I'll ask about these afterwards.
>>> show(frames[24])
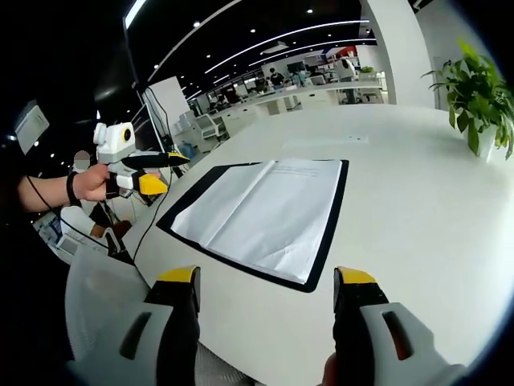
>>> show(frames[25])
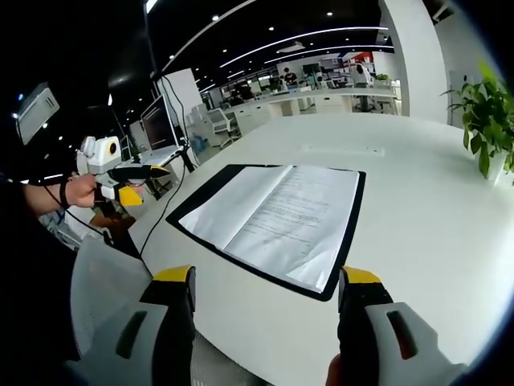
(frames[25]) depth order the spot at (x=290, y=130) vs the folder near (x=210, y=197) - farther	The spot at (x=290, y=130)
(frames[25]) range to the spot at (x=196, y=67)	3841mm
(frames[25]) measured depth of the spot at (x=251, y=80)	4760mm
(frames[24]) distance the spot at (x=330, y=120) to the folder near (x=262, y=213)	586mm
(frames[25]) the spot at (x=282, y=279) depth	222mm
